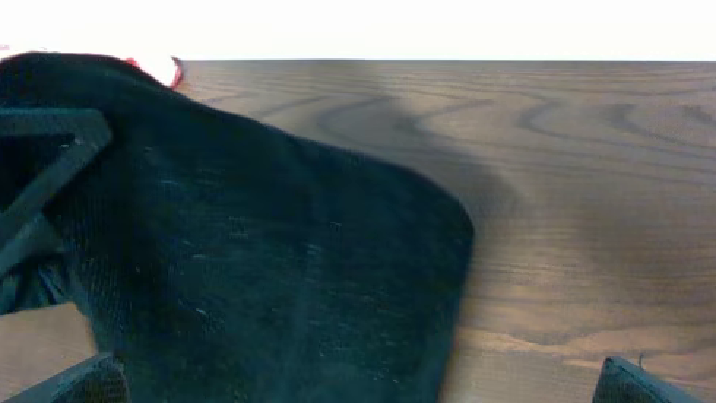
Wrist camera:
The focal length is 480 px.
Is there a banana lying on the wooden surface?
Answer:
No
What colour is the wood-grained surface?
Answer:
Brown
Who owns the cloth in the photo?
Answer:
Can't tell from the photo
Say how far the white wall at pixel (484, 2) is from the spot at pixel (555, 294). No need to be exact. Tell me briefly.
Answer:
I'd say 0.32 m.
